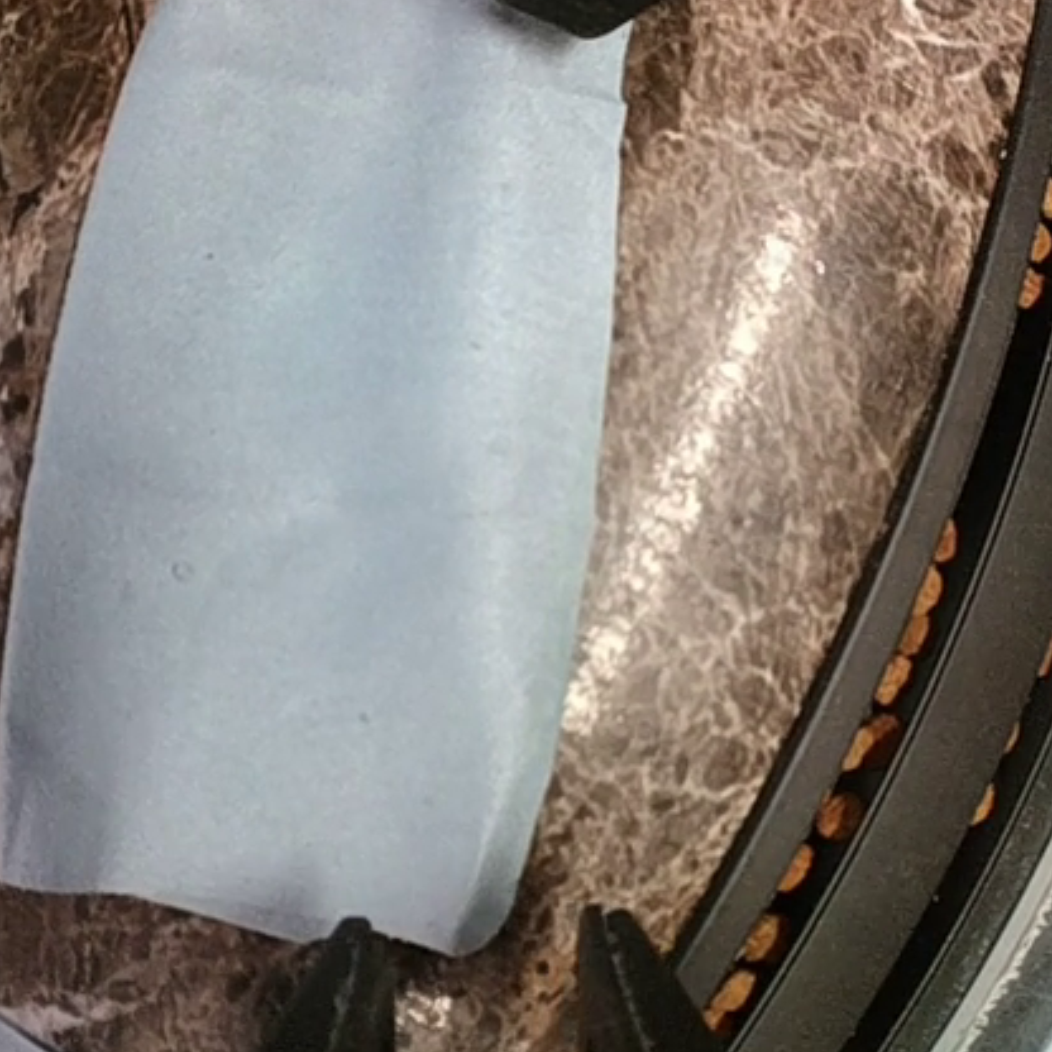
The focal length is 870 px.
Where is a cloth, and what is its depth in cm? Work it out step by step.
Pixel: (312, 517)
Edge pixels: (47, 388), (596, 476)
Size in the image = sqrt((596 - 47)^2 + (476 - 388)^2) = 556 px
Actual size: about 7.4 cm
Depth = focal length * actual size / size in the image = 870 * 7.4 / 556 = 11.6 cm
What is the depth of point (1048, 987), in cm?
11.4
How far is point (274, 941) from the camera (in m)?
0.11
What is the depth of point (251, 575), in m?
0.11
